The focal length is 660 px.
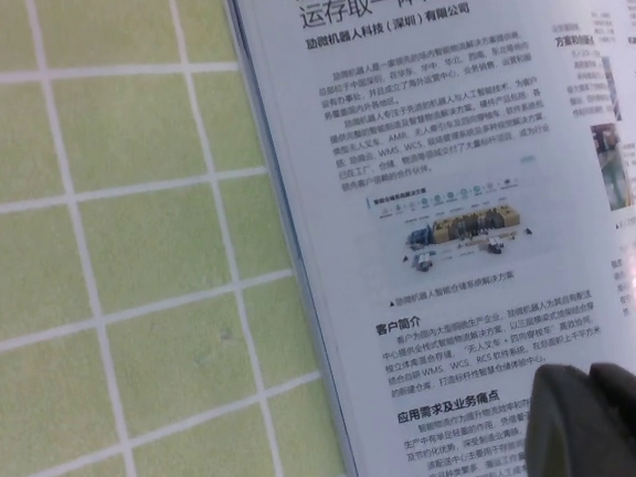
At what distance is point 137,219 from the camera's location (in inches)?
8.81

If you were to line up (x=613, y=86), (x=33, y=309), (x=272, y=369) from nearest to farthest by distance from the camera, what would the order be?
(x=33, y=309), (x=272, y=369), (x=613, y=86)

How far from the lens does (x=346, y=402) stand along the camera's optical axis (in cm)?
24.8

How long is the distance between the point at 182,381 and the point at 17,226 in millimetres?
72

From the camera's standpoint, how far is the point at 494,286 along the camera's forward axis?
0.810 ft

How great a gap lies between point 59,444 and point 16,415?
0.60 inches

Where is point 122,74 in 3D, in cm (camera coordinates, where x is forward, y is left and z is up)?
(22.9, 6.7, 5.6)

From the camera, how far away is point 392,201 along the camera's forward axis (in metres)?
0.248

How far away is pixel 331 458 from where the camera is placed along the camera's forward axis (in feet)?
0.807

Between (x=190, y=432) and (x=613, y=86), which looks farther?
(x=613, y=86)

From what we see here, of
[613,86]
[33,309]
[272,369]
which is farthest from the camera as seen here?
[613,86]

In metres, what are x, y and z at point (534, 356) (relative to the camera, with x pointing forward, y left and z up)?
(0.246, -0.081, -0.044)

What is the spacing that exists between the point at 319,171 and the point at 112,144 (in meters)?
0.075

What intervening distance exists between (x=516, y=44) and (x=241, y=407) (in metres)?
0.170

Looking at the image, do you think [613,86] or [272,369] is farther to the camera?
[613,86]

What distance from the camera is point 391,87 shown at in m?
0.250

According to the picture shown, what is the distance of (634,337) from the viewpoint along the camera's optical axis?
10.03 inches

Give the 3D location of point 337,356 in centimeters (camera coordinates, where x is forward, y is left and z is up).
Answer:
(24.8, -0.7, -4.4)

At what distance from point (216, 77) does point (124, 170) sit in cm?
5.1

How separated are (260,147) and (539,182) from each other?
0.351 ft

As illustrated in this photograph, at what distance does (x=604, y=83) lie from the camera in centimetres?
27.1

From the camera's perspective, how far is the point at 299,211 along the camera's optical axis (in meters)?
0.250

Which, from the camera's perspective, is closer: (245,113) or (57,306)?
(57,306)
